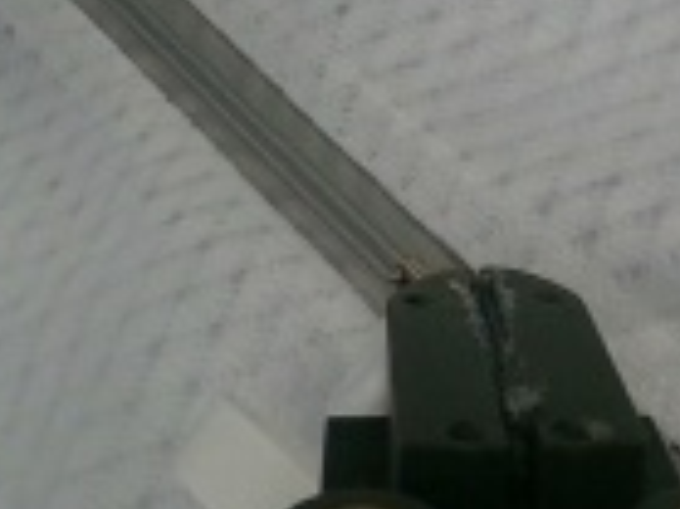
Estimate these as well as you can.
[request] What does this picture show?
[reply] A dark two-jawed gripper is at the end of a long grey strip with lengthwise ridges, above a pale, mottled surface.
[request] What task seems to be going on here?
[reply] The gripper seems to be grasping or pulling something at the end of a long grey strip, possibly a zipper.
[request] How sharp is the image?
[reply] It is blurry and low in detail.
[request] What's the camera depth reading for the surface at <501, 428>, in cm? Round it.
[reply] 8cm.
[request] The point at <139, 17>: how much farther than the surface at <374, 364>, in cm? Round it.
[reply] 5cm.
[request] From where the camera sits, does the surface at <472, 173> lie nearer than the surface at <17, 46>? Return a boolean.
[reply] True
